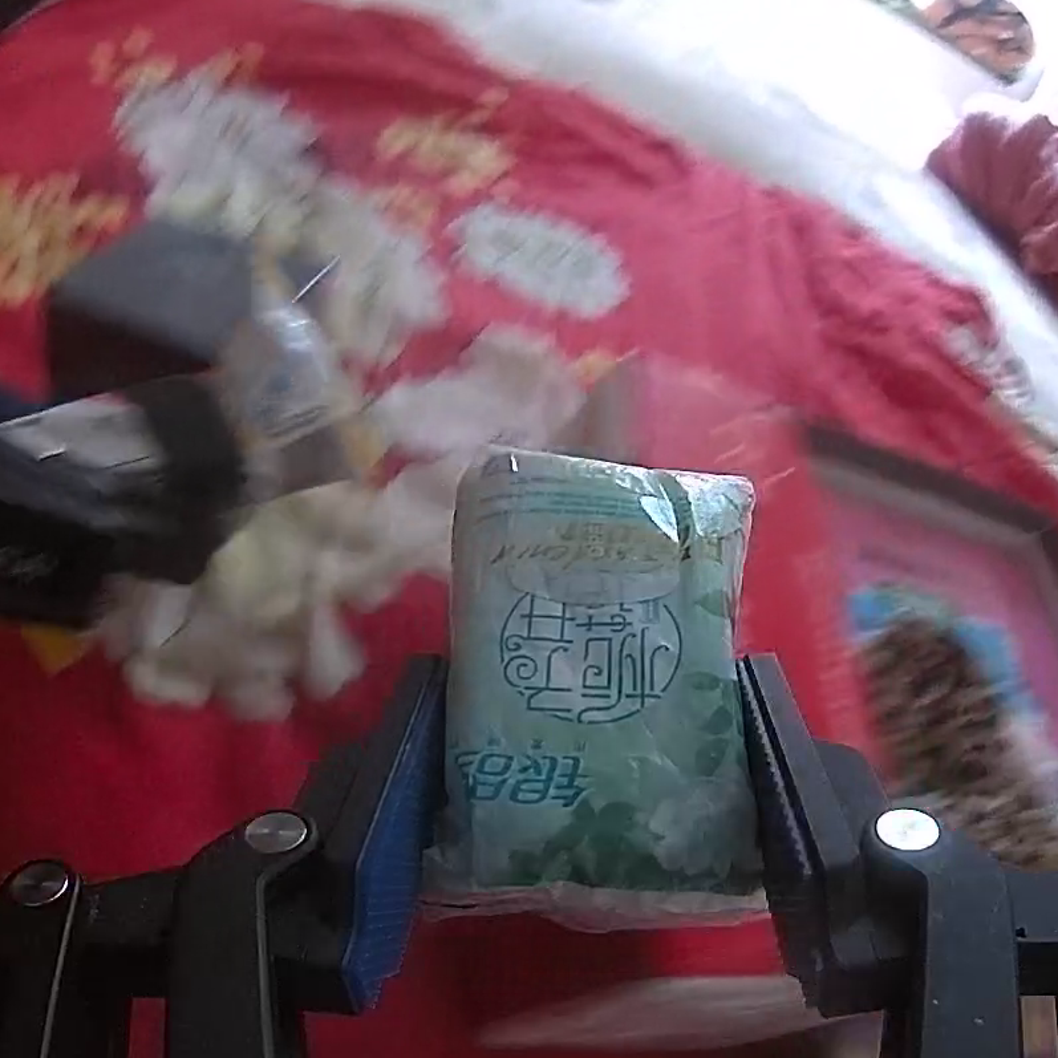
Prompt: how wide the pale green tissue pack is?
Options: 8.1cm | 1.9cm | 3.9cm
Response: 3.9cm

